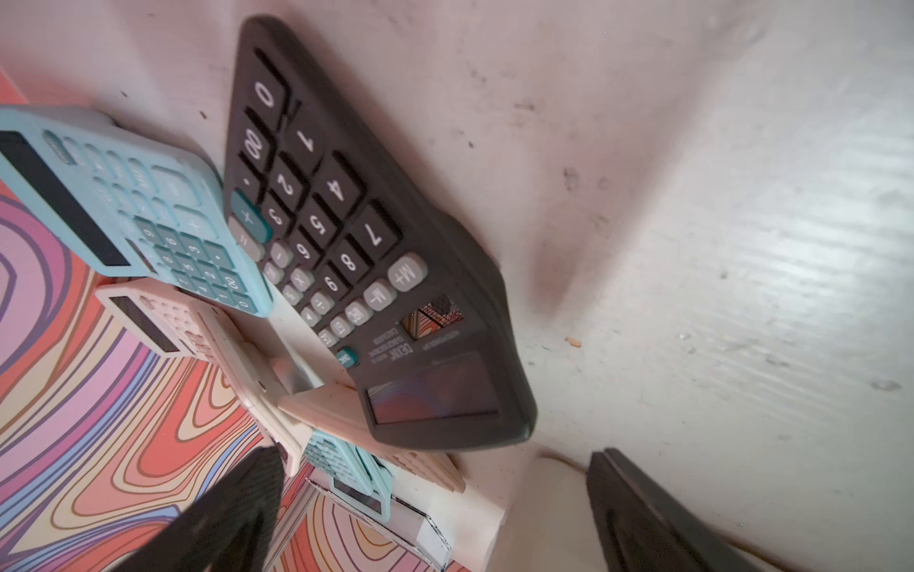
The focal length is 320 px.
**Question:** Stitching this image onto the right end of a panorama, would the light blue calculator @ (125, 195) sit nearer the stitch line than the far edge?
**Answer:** Yes.

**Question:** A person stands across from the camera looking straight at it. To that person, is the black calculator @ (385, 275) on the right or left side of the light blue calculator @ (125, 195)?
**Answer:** Left.

